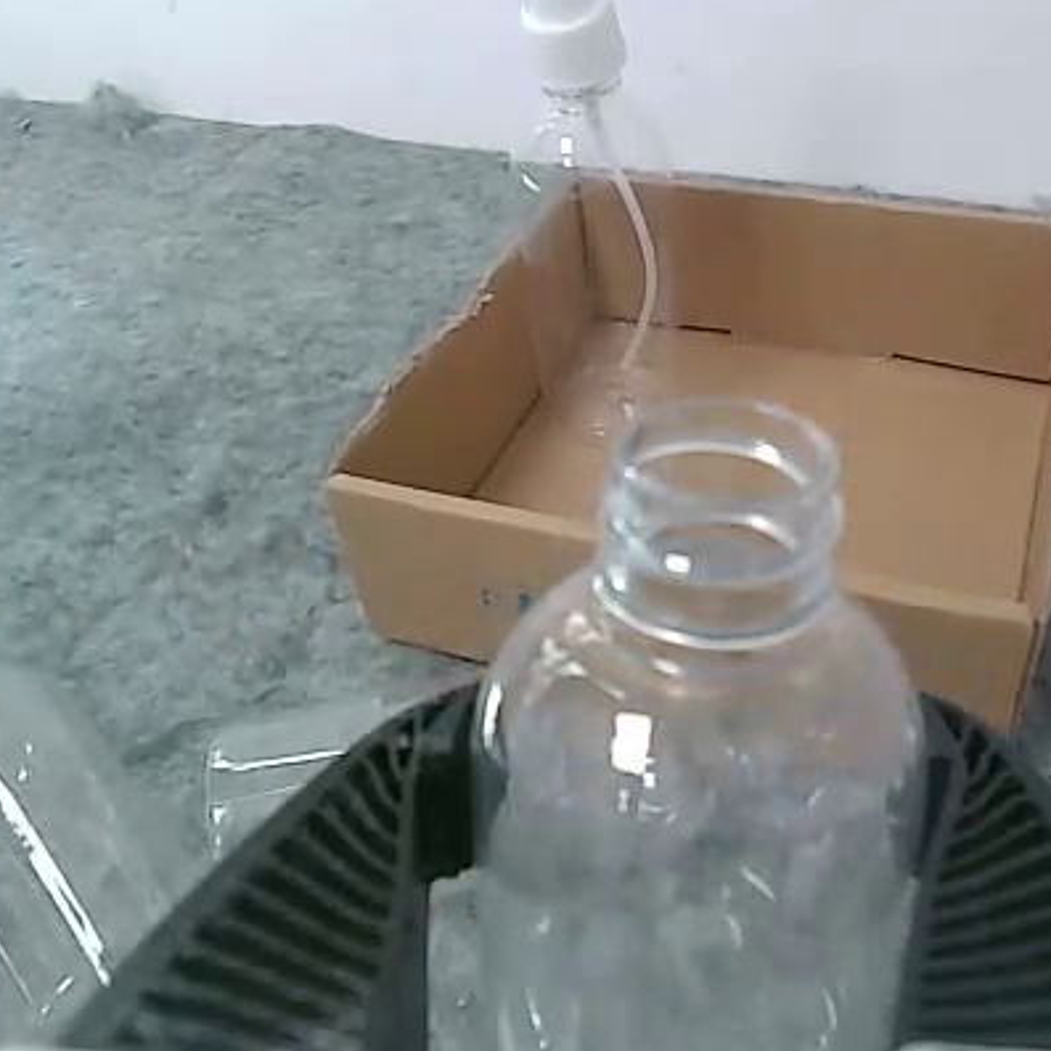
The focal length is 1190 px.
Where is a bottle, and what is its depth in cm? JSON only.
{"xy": [702, 758], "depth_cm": 11.1}
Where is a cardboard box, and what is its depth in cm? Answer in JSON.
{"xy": [919, 326], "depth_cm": 37.2}
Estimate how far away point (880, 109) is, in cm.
44.9
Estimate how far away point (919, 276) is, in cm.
36.1
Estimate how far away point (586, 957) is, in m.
0.116
